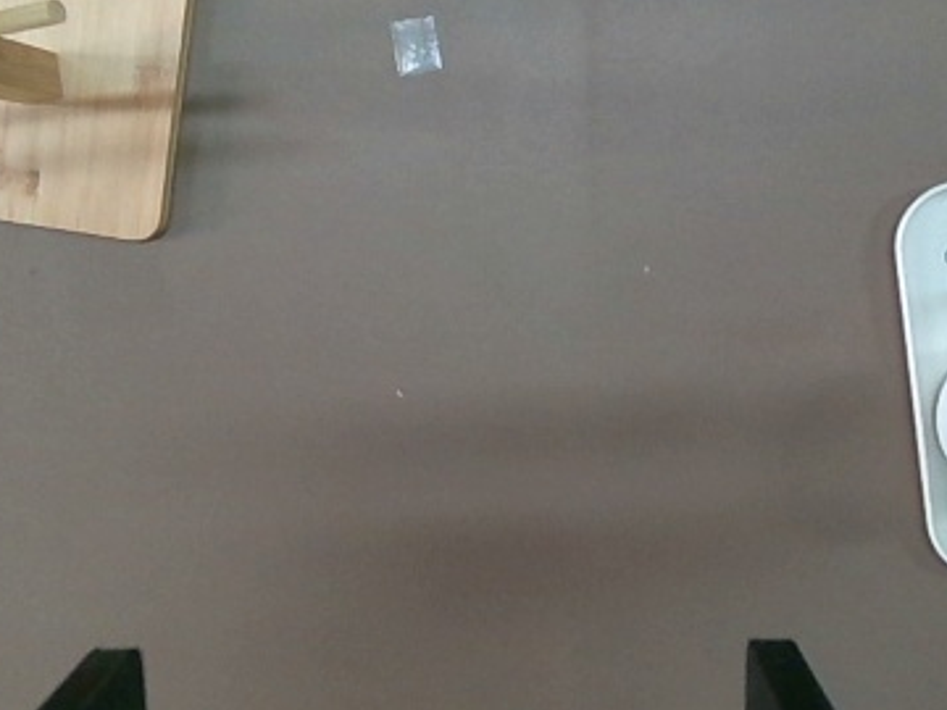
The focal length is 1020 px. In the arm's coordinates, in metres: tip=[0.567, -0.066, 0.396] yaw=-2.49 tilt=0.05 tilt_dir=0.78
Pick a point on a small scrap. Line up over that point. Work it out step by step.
Small scrap: pixel (416, 46)
Going straight down, the gripper lands at: (536, 326)
Gap right in the image: about -0.062 m
Gap up in the image: about 0.154 m
Image right, in the arm's axes = (cos(yaw), sin(yaw)) = (cos(-2.49), sin(-2.49)) = (-0.795, -0.606)
Image up, in the arm's axes = (-sin(yaw), cos(yaw)) = (0.606, -0.795)
Move = gap right * image right + gap up * image up = -0.062 * (-0.795, -0.606) + 0.154 * (0.606, -0.795) = (0.143, -0.085) m
Target = tip + move = (0.567, -0.066) + (0.143, -0.085) = (0.710, -0.151) m
Distance to move = sqrt(0.143^2 + (-0.085)^2) = 0.166 m
Already lined up (within 0.02 m)? 0.166 >= 0.02, so no
